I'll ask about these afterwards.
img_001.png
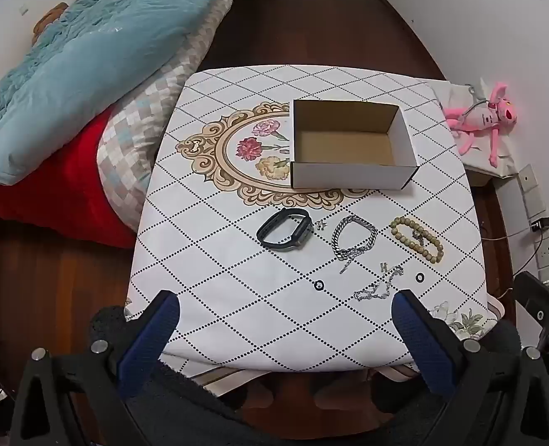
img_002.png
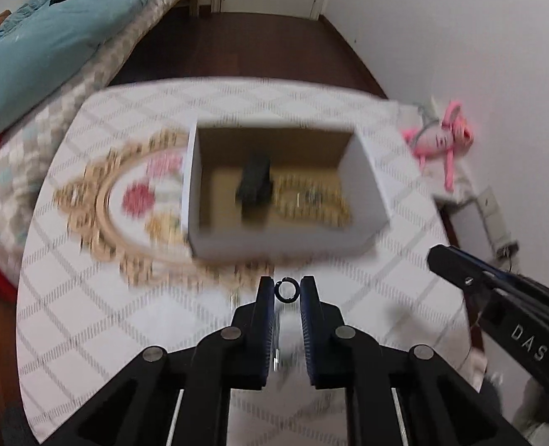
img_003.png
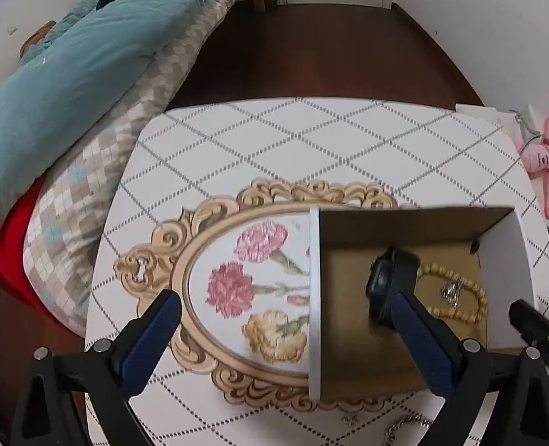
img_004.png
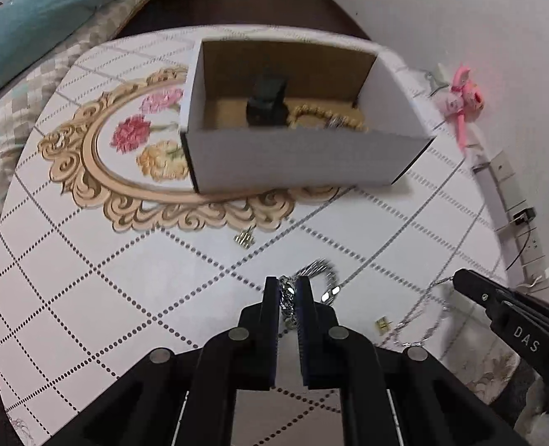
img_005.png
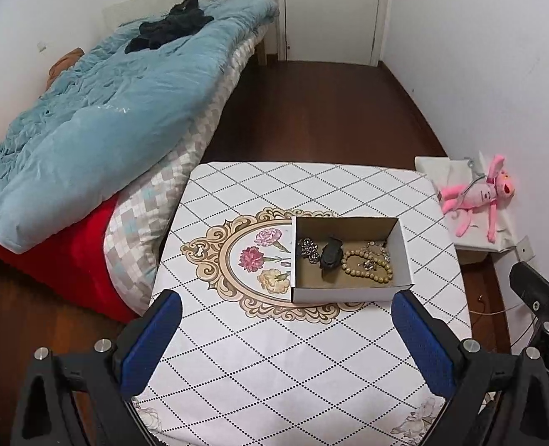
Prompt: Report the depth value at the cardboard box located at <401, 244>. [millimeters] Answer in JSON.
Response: {"estimate_mm": 356}

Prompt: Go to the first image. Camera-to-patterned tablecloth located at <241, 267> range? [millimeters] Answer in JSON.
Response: {"estimate_mm": 334}

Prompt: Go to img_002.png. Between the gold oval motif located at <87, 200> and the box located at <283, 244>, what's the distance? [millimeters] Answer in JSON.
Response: {"estimate_mm": 233}

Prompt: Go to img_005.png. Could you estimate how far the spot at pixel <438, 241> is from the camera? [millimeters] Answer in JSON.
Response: {"estimate_mm": 419}

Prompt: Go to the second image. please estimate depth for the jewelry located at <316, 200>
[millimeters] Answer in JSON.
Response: {"estimate_mm": 283}

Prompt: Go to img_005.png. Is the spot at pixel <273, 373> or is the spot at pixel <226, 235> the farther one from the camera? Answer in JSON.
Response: {"estimate": "spot at pixel <226, 235>"}

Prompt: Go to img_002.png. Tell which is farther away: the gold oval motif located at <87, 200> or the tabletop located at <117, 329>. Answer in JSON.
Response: {"estimate": "gold oval motif"}

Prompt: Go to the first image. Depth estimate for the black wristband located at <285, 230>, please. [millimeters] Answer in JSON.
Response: {"estimate_mm": 348}

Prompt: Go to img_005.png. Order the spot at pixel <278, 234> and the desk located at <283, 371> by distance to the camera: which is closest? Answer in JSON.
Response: {"estimate": "desk located at <283, 371>"}

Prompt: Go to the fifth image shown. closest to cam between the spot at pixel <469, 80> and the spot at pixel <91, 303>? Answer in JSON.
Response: {"estimate": "spot at pixel <91, 303>"}

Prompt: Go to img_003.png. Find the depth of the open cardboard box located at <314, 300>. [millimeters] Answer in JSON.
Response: {"estimate_mm": 134}

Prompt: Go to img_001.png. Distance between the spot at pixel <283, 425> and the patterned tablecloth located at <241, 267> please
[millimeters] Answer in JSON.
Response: {"estimate_mm": 604}

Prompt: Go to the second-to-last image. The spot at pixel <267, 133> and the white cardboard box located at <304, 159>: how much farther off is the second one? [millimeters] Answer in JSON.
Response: {"estimate_mm": 30}

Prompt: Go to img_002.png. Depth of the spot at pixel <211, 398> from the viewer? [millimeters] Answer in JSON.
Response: {"estimate_mm": 48}

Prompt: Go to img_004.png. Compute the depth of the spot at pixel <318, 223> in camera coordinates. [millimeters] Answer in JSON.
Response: {"estimate_mm": 192}

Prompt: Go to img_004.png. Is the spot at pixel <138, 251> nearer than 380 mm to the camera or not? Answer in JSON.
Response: {"estimate": true}

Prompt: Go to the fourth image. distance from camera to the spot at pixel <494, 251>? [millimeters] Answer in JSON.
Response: {"estimate_mm": 206}

